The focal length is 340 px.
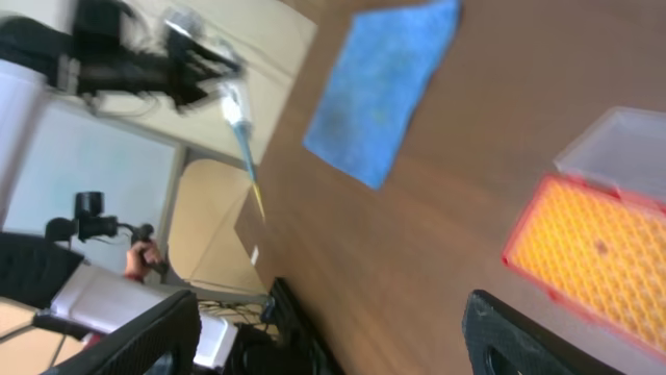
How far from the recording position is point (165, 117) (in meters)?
1.392

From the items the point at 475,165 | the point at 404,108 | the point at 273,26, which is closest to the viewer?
the point at 475,165

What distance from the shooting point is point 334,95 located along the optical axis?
0.718m

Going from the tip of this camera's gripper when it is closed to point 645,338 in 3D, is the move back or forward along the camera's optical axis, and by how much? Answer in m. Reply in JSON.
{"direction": "forward", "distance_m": 0.111}

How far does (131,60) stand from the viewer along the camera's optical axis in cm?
44.0

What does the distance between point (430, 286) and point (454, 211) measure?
95 millimetres

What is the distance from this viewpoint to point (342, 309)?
0.526m

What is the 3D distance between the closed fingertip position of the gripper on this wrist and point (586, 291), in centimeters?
23.4

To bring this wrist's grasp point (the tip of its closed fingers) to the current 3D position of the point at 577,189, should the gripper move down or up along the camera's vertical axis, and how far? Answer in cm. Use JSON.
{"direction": "up", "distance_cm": 3.1}

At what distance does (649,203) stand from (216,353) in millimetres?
436

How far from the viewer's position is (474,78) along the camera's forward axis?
44.1 centimetres

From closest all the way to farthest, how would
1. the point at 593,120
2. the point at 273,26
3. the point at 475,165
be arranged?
the point at 593,120, the point at 475,165, the point at 273,26

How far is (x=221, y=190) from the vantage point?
1556 mm

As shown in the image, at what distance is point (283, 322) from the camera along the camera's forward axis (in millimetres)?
591

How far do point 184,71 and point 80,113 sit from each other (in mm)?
1106

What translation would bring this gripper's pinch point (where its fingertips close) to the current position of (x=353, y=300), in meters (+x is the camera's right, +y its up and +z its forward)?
(0.033, -0.136, 0.413)

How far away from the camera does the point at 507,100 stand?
0.395 metres

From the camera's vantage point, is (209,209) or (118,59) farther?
(209,209)

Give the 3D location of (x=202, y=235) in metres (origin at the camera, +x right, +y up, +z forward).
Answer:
(-0.572, -0.206, 1.513)

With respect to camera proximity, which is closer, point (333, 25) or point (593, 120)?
point (593, 120)

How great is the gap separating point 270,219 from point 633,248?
0.678 m

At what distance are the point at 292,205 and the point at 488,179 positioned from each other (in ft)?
1.439

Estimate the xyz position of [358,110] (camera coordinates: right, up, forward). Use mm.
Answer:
(51, 145, 631)

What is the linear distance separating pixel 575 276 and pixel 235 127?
1.344ft

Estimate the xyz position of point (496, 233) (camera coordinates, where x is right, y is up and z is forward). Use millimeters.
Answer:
(177, -47, 363)

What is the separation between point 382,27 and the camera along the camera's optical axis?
2.100 feet

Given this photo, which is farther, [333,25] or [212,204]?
[212,204]
